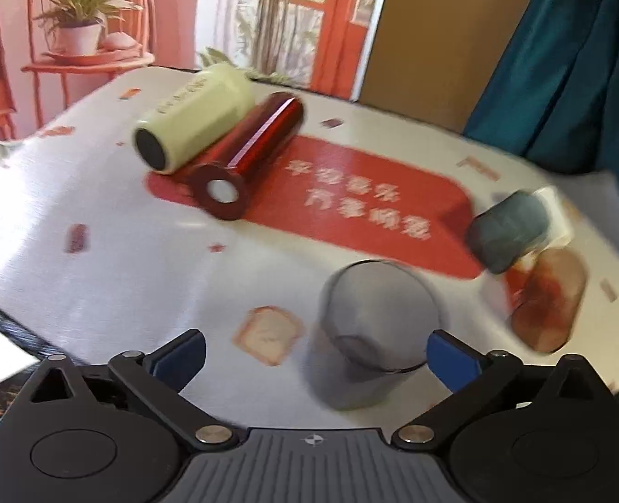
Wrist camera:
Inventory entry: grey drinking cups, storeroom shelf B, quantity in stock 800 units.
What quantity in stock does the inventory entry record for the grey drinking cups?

800 units

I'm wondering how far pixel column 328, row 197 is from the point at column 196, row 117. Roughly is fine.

16 centimetres.

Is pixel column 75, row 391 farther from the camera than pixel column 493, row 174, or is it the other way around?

Pixel column 493, row 174.

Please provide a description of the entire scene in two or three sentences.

A black gripper with blue pads on its fingertips is positioned in front of a grey, cup-like object on a pale table surface. Cream and dark red cylindrical objects lie towards the back, near a red panel bearing white characters, while teal and brown cup-like objects are on the right. A potted plant on a reddish chair or stand and a teal curtain are visible in the background.

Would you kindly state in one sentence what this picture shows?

The picture shows a two-fingered gripper facing a grey, cup-like object on a pale table with several other cylindrical and cup-like objects around it.

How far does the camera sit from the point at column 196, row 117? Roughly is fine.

32 centimetres.

